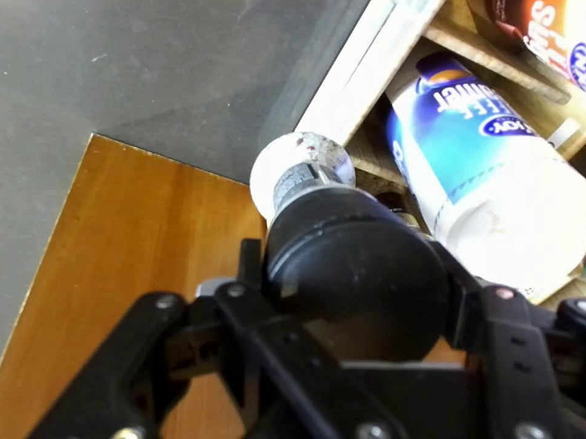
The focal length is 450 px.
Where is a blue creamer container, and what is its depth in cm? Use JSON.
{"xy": [503, 196], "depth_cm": 22.0}
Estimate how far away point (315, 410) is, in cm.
7.4
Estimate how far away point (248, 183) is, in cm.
44.6
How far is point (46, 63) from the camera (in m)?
0.354
